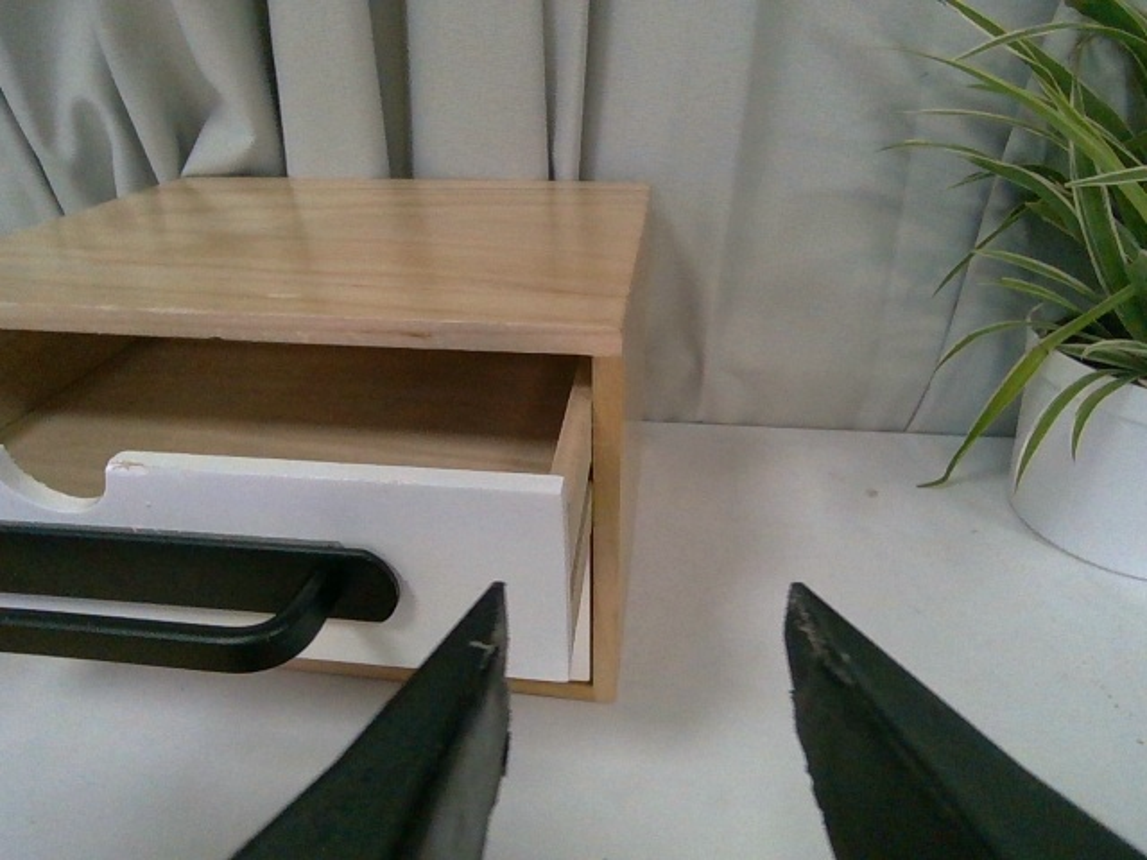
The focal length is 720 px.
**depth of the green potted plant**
Roughly 0.451 m

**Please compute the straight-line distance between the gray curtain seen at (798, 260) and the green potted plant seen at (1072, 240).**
Roughly 0.171 m

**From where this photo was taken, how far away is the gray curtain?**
Roughly 0.532 m

